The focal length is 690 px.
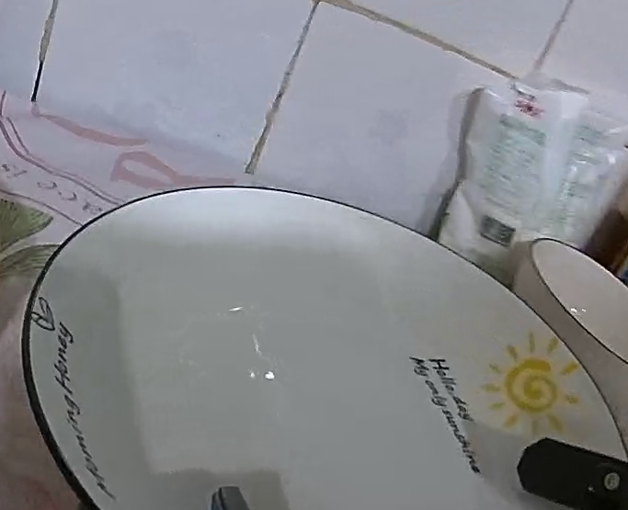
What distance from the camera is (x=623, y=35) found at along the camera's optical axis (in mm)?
432

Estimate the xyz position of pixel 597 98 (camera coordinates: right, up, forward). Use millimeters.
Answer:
(205, 114, 453)

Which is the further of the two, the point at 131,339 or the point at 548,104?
the point at 548,104

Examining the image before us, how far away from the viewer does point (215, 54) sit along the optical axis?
1.399 ft

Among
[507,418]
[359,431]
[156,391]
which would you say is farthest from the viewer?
[507,418]

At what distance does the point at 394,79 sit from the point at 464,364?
241 mm

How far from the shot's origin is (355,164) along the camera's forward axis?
475mm

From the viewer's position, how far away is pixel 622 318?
43.3cm

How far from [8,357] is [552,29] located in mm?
389

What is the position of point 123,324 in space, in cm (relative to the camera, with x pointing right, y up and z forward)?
(-5.7, -2.1, 20.0)

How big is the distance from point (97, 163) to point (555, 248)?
293 millimetres

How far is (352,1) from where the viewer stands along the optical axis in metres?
0.415

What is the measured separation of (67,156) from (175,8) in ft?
0.382

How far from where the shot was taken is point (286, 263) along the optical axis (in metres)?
0.257

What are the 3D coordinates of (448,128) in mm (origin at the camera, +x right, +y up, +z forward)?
(94, 88, 465)

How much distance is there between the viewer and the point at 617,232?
486 mm

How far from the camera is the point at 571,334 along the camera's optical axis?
356mm

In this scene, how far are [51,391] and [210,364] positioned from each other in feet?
0.207

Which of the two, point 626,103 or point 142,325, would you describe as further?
point 626,103

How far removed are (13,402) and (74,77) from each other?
0.868 feet

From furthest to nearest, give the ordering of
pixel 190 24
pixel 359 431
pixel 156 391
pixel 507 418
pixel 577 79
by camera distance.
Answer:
pixel 577 79, pixel 190 24, pixel 507 418, pixel 359 431, pixel 156 391

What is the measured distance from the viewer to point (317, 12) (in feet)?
1.368

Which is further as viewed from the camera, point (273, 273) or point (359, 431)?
point (273, 273)
